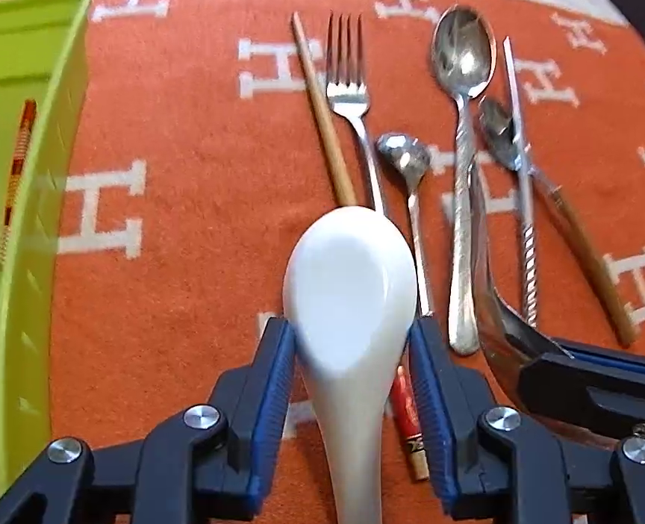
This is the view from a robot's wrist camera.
Q1. Range to the surface at [496, 139]?
A1. Depth: 21.8 cm.

Q2. distance camera the surface at [372, 256]
A2. Roughly 13.0 cm.

Q3. Work out how far the surface at [423, 92] is from the camera's viewpoint.
A3. That's 23.0 cm.

Q4. please estimate depth for the surface at [34, 414]
A4. Roughly 11.6 cm.

